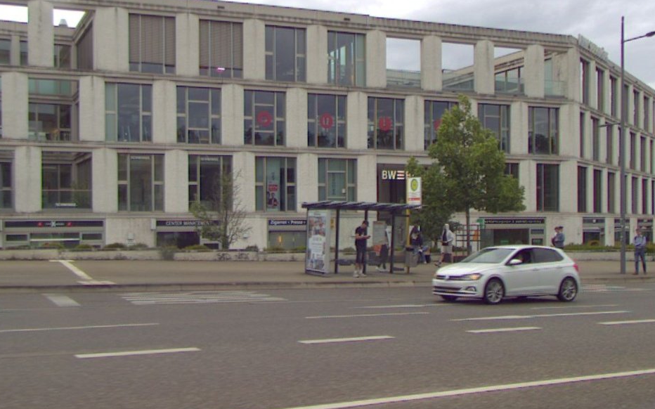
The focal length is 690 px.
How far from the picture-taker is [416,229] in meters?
31.6

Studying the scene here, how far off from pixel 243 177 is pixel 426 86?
565 inches

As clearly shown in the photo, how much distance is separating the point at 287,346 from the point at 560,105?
47.9 meters

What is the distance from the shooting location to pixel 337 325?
1130cm

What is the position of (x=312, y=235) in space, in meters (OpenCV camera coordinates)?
(-0.56, 1.00, 23.65)

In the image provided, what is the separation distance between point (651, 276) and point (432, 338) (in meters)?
21.8

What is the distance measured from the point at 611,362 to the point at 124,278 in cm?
1379

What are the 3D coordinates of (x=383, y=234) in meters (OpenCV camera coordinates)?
(2.06, 1.09, 26.77)

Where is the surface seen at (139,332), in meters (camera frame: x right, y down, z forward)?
(-2.77, 1.80, 9.90)

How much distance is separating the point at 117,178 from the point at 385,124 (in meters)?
18.1

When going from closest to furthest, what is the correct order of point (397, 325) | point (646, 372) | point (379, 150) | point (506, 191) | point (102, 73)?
point (646, 372) < point (397, 325) < point (506, 191) < point (102, 73) < point (379, 150)

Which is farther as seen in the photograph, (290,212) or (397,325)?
(290,212)

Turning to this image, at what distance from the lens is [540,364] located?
7.76 metres

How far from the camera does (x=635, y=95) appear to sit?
7070 centimetres

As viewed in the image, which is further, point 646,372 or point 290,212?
point 290,212

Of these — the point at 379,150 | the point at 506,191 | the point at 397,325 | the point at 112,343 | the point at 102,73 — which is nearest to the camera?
the point at 112,343

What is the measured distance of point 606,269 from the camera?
29.3 metres

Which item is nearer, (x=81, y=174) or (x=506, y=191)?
(x=506, y=191)

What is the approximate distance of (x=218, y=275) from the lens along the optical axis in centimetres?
2054

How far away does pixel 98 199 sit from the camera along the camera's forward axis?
38841mm

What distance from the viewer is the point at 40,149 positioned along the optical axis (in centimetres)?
4559

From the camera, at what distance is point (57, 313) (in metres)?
12.5

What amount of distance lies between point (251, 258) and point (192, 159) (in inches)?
608
